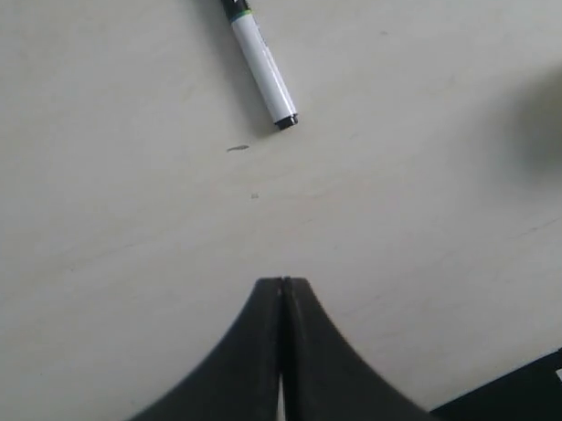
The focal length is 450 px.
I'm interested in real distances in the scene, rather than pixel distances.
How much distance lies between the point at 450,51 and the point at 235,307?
0.210 meters

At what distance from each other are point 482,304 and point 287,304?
24.1cm

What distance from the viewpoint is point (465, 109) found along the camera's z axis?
0.281 metres

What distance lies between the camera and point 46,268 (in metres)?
0.285

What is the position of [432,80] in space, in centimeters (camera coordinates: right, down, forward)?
(9.4, -8.1, 27.8)

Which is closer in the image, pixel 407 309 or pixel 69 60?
pixel 69 60

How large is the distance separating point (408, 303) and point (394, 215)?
0.193 feet

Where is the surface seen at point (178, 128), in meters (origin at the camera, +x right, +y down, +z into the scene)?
(-0.063, -0.051, 0.277)

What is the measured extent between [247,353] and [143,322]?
230 mm

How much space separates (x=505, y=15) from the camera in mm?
275

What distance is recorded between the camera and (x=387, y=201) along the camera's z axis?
287 mm

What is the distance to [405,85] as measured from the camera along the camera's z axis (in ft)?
0.912

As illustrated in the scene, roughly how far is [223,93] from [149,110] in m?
0.046

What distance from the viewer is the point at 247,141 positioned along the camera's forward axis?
27.9 cm

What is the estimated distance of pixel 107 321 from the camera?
29.1 centimetres

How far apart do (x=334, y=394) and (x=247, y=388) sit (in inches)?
0.52

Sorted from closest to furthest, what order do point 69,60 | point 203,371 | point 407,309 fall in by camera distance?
point 203,371
point 69,60
point 407,309

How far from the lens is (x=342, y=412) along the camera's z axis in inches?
2.52

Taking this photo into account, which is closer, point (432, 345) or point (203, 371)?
point (203, 371)

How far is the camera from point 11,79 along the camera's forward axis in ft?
0.887

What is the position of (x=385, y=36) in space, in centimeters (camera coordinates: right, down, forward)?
(6.4, -10.7, 27.4)

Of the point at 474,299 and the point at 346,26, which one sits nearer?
the point at 346,26

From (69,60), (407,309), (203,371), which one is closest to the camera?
(203,371)
